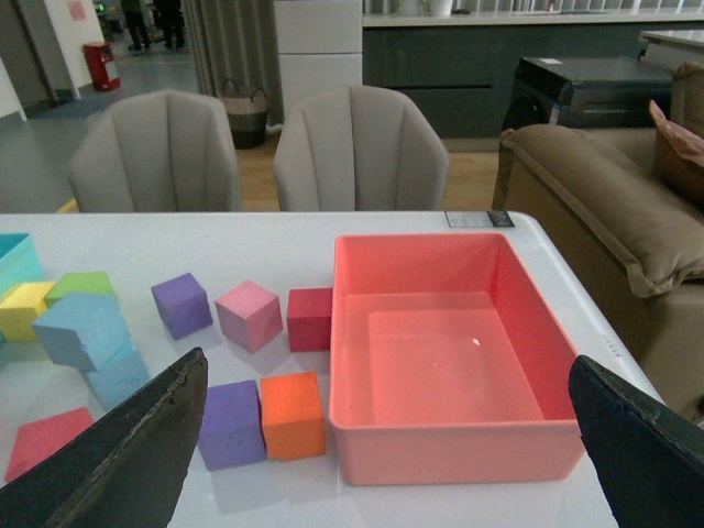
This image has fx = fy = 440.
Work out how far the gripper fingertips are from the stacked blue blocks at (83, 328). 441 millimetres
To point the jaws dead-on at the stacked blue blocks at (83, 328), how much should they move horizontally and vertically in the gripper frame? left 281 millimetres / down 202 millimetres
